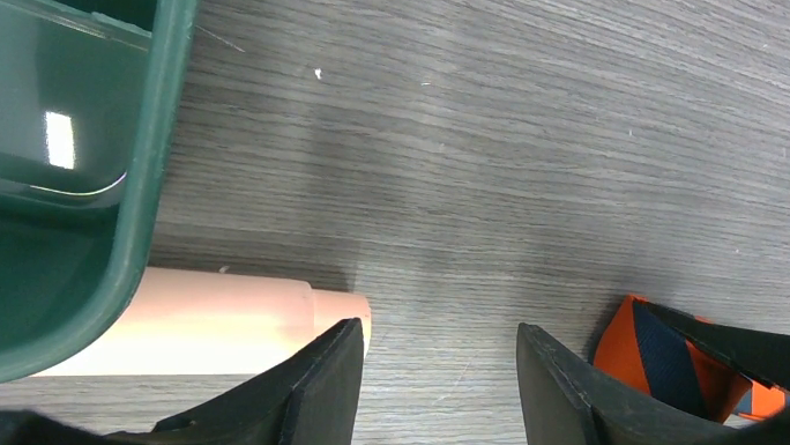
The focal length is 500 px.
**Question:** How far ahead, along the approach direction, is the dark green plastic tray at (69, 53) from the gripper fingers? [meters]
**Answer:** 0.054

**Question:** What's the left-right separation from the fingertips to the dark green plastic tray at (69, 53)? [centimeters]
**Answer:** left 10.2

